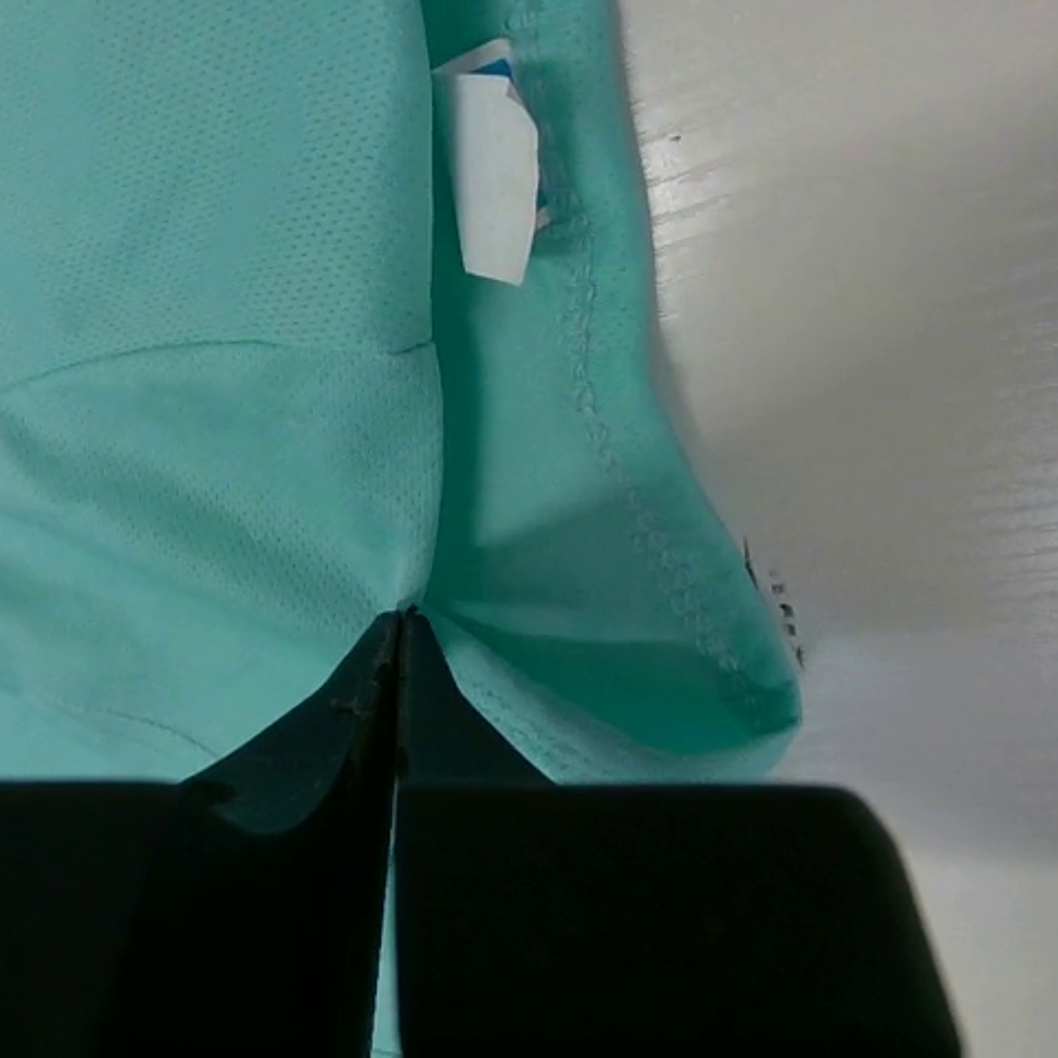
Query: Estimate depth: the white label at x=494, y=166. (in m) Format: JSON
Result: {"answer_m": 0.12}
